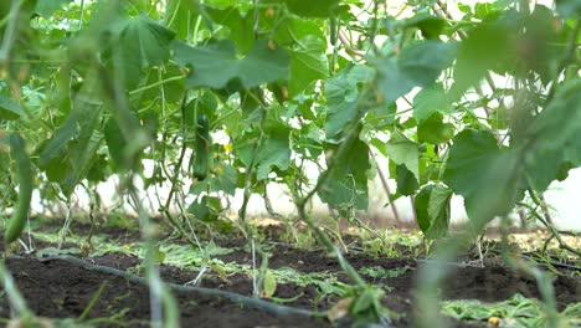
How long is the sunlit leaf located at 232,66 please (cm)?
About 17 centimetres
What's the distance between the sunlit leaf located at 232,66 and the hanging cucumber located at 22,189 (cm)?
About 42 centimetres
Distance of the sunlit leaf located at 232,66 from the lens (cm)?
About 177 centimetres
